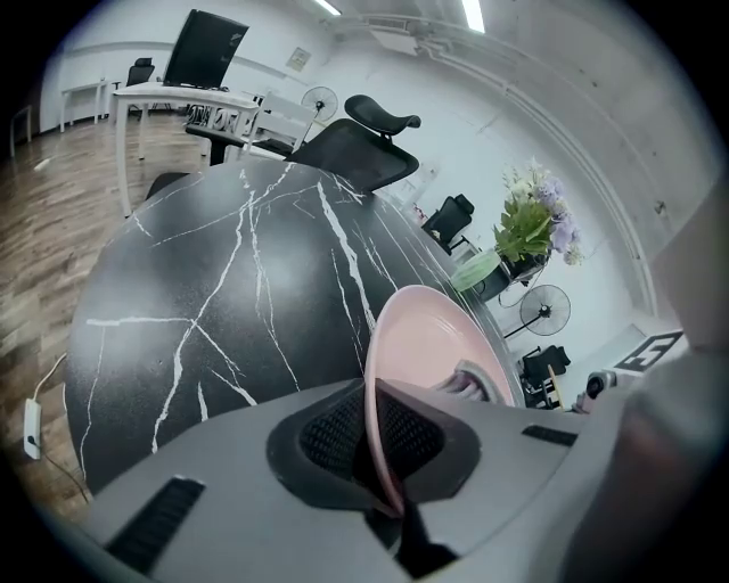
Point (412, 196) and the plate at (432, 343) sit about 285.7 centimetres from each other.
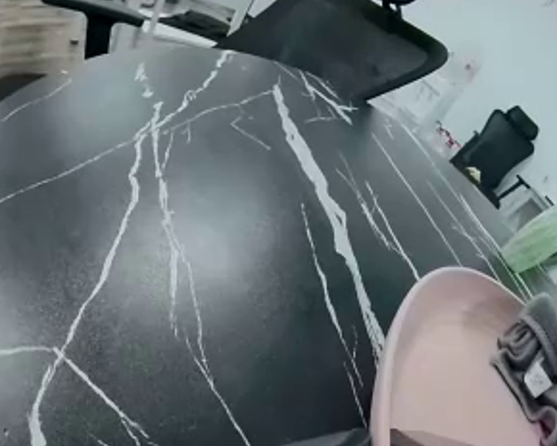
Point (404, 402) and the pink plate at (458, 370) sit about 4.9 centimetres from each other.
